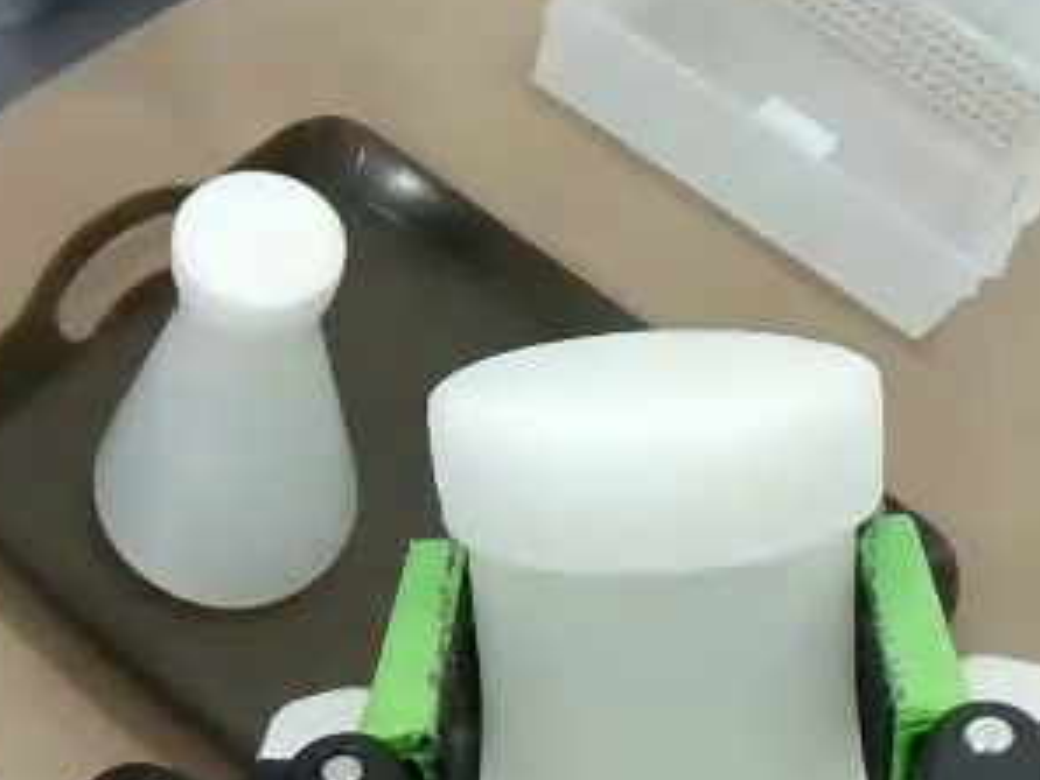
closer: the white cap @ (257, 246) or the basket @ (726, 36): The white cap.
the white cap @ (257, 246) grip opening: 5 centimetres.
